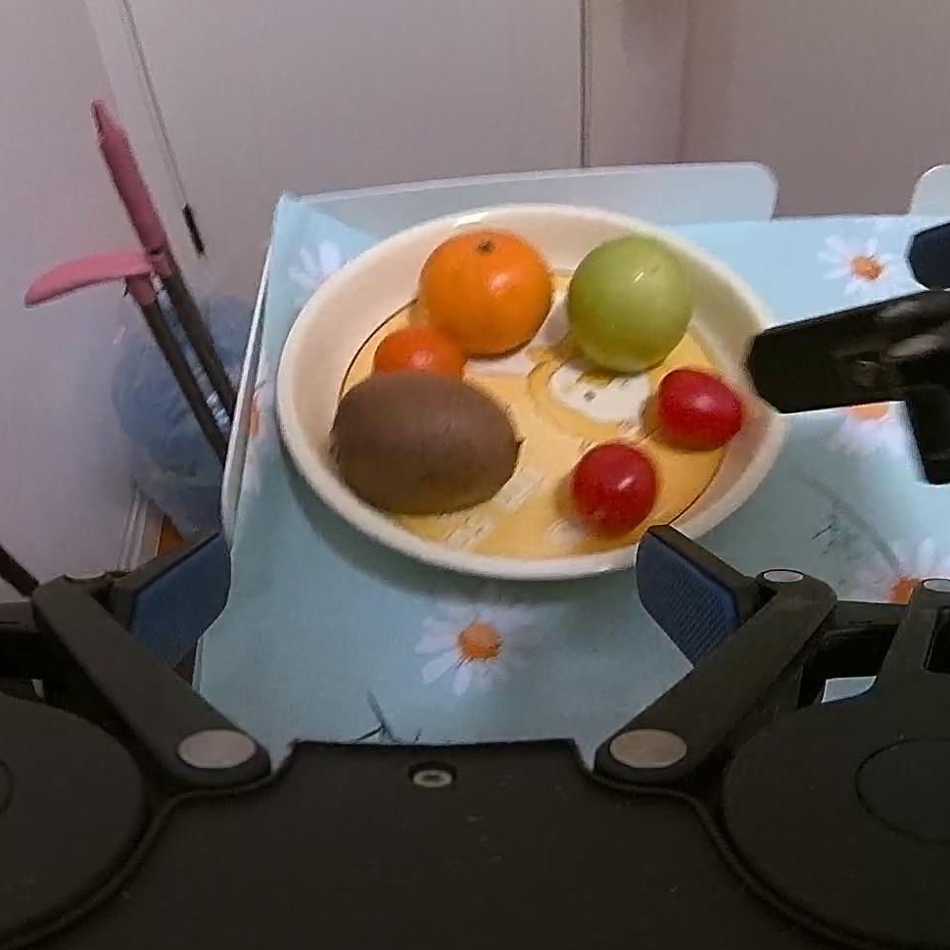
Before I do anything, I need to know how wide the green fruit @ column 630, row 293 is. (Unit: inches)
2.0 in
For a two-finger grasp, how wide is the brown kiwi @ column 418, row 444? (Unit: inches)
2.5 in
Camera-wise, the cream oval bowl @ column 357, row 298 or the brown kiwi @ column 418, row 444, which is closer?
The brown kiwi
